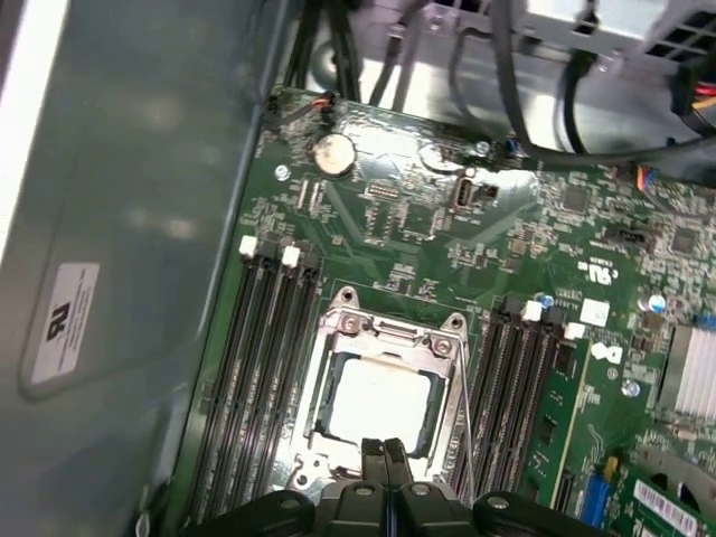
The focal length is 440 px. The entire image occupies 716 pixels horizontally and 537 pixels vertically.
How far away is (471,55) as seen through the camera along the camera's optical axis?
9.32 inches

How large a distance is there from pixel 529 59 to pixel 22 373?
25.8cm

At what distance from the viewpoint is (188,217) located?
0.17 meters

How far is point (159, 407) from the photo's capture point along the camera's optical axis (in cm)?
19.2

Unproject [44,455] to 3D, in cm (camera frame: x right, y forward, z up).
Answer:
(-8.4, 11.7, -4.9)

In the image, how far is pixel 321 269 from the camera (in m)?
0.22

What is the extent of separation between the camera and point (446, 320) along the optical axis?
219 millimetres

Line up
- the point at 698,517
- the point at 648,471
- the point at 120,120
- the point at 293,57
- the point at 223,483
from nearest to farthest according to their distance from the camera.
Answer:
the point at 120,120, the point at 698,517, the point at 648,471, the point at 223,483, the point at 293,57

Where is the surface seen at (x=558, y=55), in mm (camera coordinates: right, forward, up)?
(108, 237, 118)

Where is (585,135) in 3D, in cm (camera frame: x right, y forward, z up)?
(12.1, 23.4, 7.3)

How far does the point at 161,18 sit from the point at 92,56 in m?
0.03

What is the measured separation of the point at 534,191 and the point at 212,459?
0.21m

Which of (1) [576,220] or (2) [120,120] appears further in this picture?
(1) [576,220]

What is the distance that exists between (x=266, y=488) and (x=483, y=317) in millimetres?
137

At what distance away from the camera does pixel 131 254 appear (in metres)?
0.14

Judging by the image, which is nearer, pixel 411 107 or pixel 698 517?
pixel 698 517

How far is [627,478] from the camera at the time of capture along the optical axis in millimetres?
196

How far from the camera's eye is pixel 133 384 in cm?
15.9

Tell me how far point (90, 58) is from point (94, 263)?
1.99 inches

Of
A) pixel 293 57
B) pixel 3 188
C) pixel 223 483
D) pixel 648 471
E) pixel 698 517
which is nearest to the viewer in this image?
pixel 3 188

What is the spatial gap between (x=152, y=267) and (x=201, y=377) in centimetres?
8.7

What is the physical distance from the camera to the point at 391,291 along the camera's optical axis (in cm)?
22.0

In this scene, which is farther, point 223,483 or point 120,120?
point 223,483
